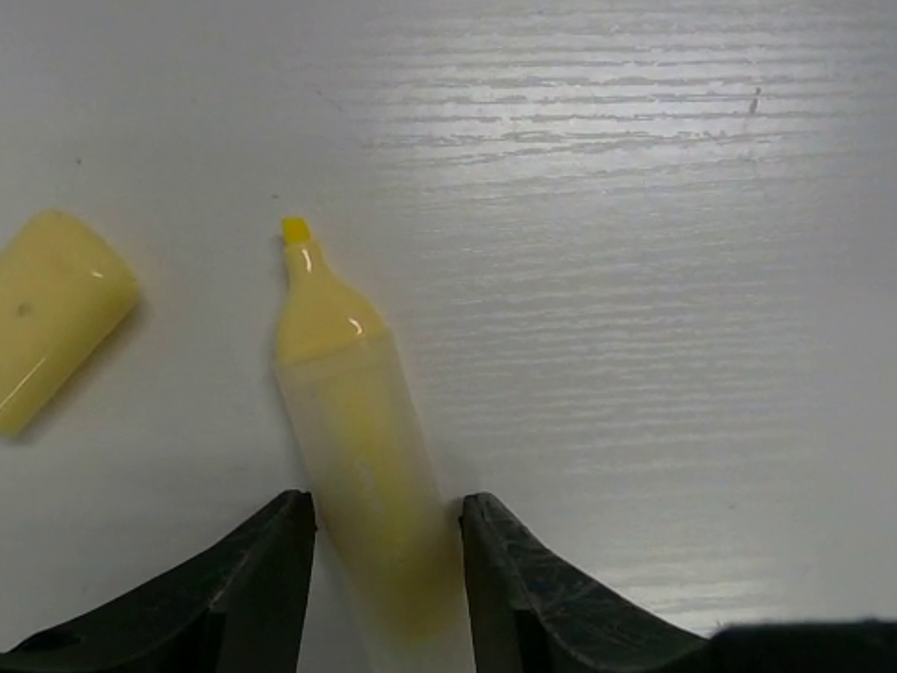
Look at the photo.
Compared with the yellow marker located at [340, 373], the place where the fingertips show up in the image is lower.
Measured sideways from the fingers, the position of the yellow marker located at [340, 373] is 0.3 in left.
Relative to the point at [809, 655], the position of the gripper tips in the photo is higher.
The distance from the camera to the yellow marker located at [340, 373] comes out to 5.5 in.
